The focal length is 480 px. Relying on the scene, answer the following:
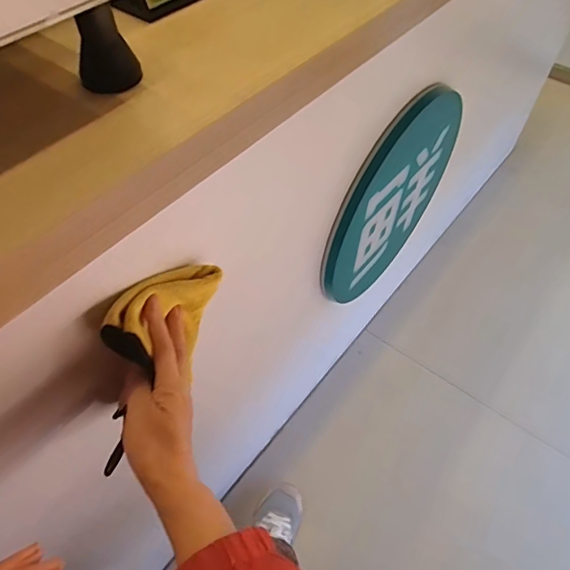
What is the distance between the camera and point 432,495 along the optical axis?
950 millimetres

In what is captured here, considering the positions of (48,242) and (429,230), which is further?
(429,230)

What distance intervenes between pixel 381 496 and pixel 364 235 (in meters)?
0.569

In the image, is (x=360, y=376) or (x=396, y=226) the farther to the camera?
(x=360, y=376)

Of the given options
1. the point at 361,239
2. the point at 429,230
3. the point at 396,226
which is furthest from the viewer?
the point at 429,230

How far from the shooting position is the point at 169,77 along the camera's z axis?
0.328m

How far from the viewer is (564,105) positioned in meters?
1.815

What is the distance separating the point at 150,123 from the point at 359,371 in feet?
2.979

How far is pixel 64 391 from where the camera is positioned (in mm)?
397

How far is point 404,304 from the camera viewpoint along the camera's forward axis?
1.203m

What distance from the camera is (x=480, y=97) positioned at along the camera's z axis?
1.269 m

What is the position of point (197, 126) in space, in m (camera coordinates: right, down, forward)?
(-0.054, -0.099, 0.296)

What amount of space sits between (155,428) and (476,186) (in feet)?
4.395

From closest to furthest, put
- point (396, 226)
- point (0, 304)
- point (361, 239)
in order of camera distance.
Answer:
point (0, 304) → point (361, 239) → point (396, 226)

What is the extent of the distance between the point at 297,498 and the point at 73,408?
0.657 metres

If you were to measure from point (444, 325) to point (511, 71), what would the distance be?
692 mm

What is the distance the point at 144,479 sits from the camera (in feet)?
1.128

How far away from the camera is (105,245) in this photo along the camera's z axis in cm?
27.7

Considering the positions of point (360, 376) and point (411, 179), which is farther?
point (360, 376)

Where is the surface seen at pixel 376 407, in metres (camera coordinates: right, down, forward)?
(0.205, 0.274, 1.064)

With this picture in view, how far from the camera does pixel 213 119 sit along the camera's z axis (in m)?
0.300

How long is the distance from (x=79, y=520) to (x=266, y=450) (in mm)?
530

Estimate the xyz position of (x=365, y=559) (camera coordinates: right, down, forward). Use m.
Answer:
(0.157, 0.532, 0.923)
